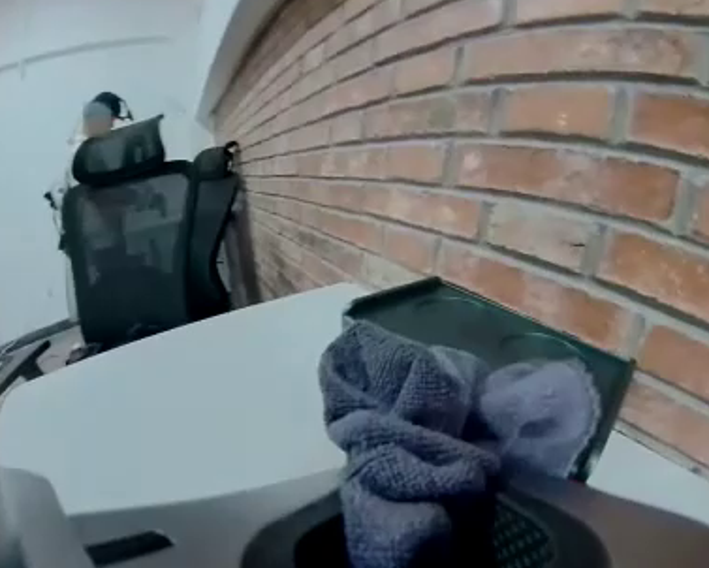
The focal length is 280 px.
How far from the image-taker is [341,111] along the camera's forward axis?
502mm

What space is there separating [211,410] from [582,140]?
42.6cm

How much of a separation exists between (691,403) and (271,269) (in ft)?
3.882

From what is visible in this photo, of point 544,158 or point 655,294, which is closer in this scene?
point 655,294

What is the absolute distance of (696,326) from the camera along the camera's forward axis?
115 millimetres

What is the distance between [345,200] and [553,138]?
38.6 centimetres

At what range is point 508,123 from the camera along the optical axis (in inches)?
9.35

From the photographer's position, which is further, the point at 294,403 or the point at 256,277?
the point at 256,277

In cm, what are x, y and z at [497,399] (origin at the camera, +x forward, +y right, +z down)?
(7.3, 4.2, 3.5)

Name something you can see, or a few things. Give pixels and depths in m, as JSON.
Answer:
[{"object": "cloth", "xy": [412, 441], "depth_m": 0.068}]

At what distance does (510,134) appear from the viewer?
23.8 centimetres

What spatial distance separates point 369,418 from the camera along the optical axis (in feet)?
0.259

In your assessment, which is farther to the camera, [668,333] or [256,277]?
[256,277]

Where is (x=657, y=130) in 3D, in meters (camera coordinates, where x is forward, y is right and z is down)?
(0.125, 0.212, -0.127)

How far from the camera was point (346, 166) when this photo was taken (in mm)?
513

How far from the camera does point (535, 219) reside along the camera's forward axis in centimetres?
23.2

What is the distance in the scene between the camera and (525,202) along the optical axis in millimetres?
238

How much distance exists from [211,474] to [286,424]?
7.9cm
